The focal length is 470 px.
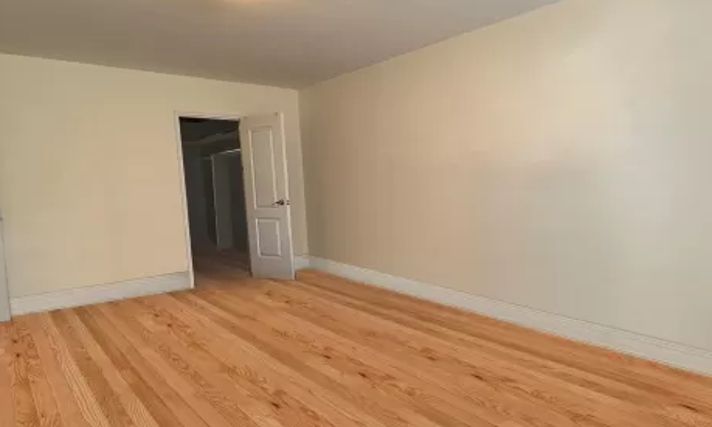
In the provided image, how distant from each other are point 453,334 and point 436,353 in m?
0.40

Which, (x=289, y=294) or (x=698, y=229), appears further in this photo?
(x=289, y=294)

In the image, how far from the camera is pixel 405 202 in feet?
15.5

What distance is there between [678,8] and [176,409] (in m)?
3.55

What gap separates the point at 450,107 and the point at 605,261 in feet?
6.20

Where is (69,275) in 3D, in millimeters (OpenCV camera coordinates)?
(-2801, 615, 5067)

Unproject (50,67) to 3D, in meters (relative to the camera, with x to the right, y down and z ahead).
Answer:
(-2.89, -1.41, 4.92)

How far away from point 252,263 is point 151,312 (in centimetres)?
177

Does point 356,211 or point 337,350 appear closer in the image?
point 337,350

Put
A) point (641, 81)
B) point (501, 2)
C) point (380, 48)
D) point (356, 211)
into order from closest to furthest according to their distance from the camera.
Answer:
1. point (641, 81)
2. point (501, 2)
3. point (380, 48)
4. point (356, 211)

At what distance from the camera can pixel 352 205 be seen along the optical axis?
5552 mm

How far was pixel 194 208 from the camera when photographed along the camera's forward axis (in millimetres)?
10713

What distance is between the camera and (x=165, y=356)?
133 inches

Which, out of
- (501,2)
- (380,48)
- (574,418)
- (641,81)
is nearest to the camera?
(574,418)

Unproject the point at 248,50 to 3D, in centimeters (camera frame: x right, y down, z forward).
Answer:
(-96, -151, 450)

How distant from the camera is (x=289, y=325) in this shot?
13.0 ft

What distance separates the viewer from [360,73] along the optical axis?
205 inches

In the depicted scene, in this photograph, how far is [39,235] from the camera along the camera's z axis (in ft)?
16.2

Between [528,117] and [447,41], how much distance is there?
45.3 inches

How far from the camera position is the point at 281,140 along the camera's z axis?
5.71 m

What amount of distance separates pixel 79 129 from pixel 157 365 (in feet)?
9.78

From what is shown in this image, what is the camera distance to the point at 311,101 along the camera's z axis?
619 centimetres

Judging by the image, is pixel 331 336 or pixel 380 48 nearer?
pixel 331 336
